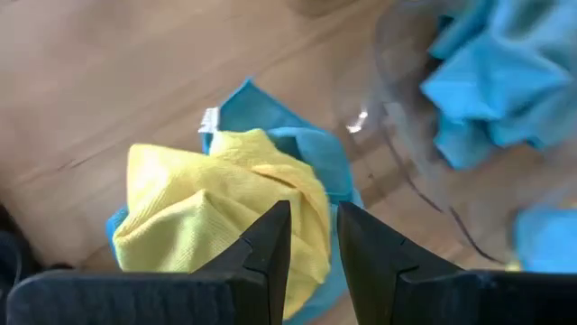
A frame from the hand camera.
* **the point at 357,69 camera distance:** 26.4 cm
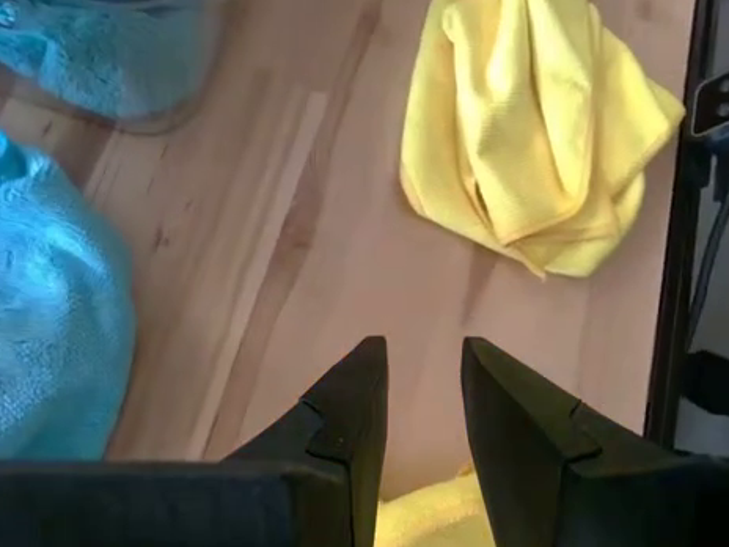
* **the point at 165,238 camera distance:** 23.5 cm
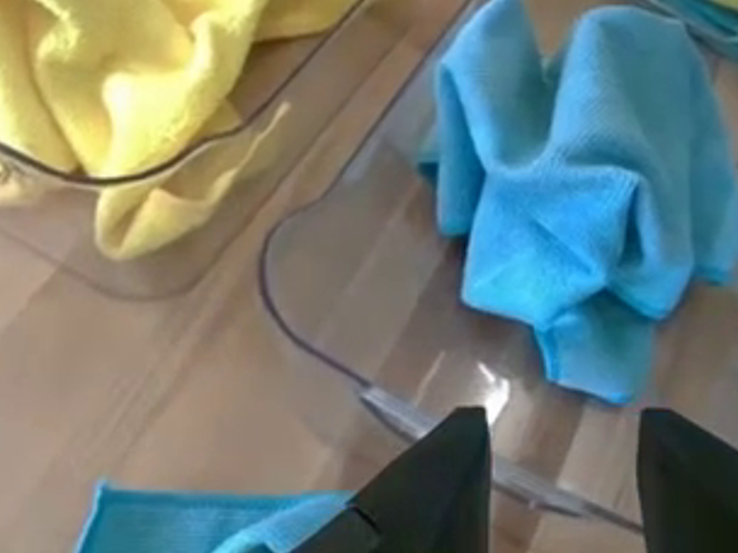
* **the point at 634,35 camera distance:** 32.1 cm
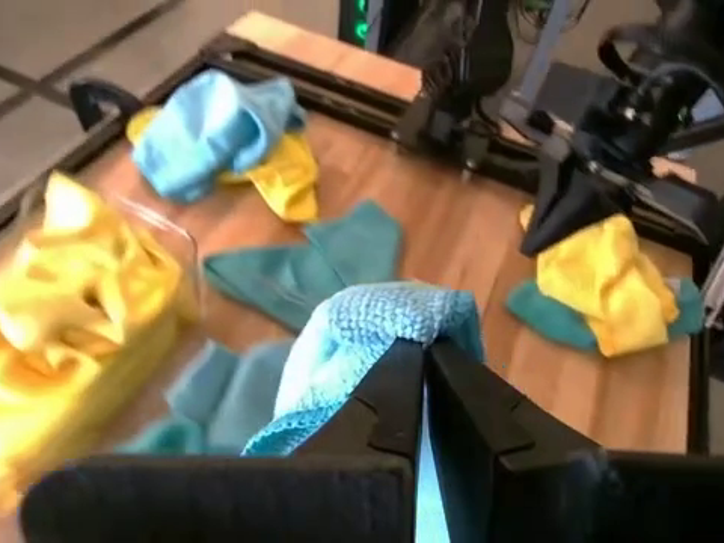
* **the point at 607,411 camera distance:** 47.0 cm
